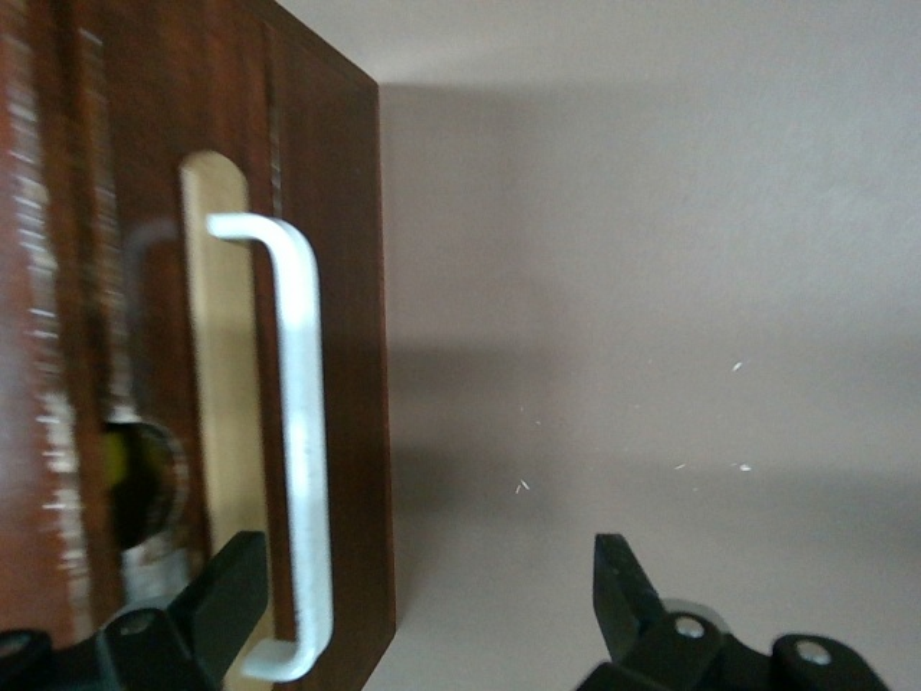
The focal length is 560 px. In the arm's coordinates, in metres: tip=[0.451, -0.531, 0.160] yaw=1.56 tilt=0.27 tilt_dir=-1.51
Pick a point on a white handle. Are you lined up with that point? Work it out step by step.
White handle: pixel (277, 661)
Where the gripper would land: (524, 426)
Gap right in the image ≈ -0.065 m
Gap up in the image ≈ -0.055 m
Image right, in the arm's axes = (cos(yaw), sin(yaw)) = (cos(1.56), sin(1.56)) = (0.011, 1.000)
Image up, in the arm's axes = (-sin(yaw), cos(yaw)) = (-1.000, 0.011)
Move = gap right × image right + gap up × image up = -0.065 × (0.011, 1.000) + (-0.055) × (-1.000, 0.011) = (0.054, -0.066) m
New position = tip + move = (0.451, -0.531) + (0.054, -0.066) = (0.505, -0.597) m
Length of the move = √(0.054² + (-0.066)²) = 0.085 m
Lined up (within 0.02 m)? 0.085 ≥ 0.02, so no
